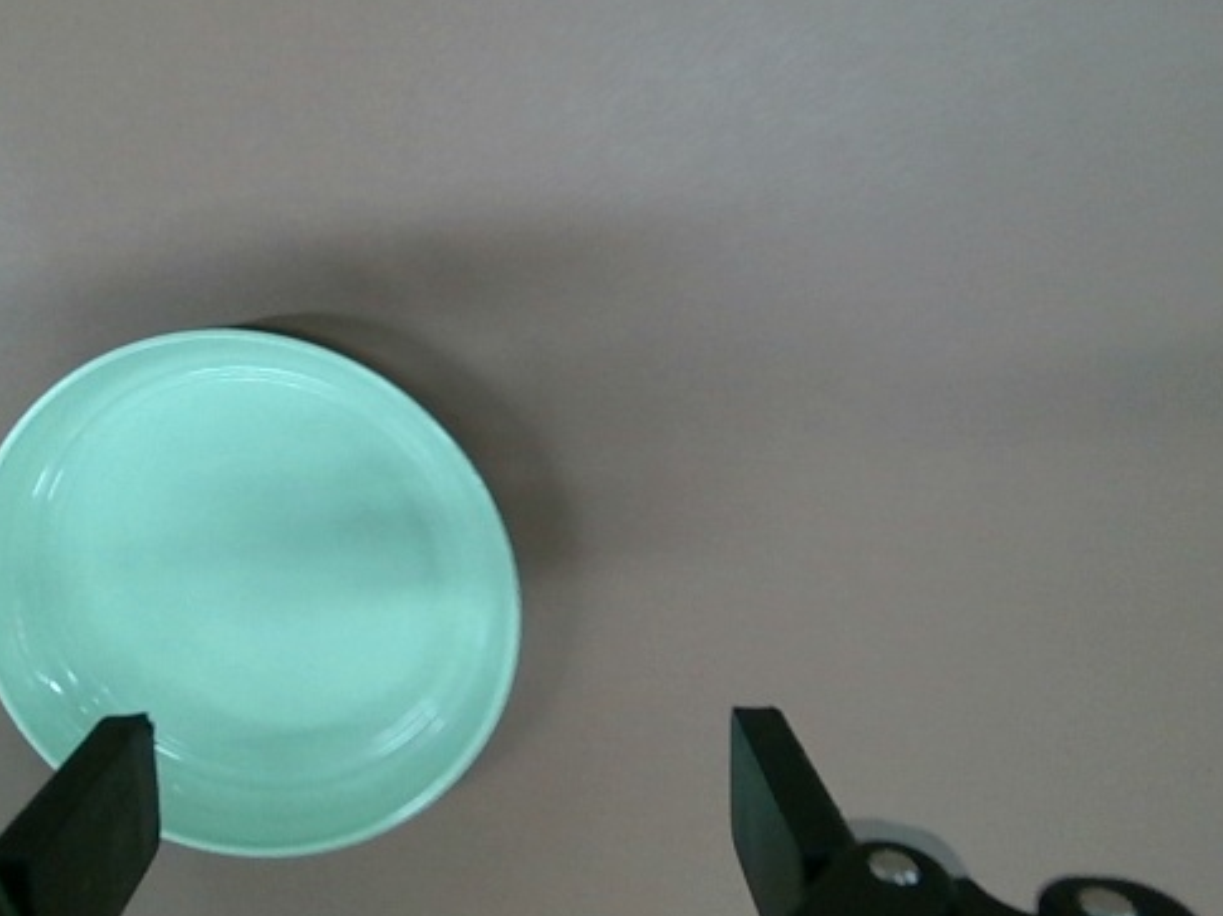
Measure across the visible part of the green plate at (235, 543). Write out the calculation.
Real size ≈ 19.6 cm
Edge pixels: (11, 437), (483, 742)
Size in pixels = sqrt((483 - 11)^2 + (742 - 437)^2) = 562 px
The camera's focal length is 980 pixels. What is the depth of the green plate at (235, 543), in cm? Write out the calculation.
Distance from the camera = focal length * real size / size in pixels = 980 * 19.6 / 562 = 34.2 cm
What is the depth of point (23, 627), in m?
0.359
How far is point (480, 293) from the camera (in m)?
0.340
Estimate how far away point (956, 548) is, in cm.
34.4
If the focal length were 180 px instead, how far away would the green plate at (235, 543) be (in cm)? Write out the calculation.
Distance from the camera = focal length * real size / size in pixels = 180 * 19.6 / 562 = 6.3 cm
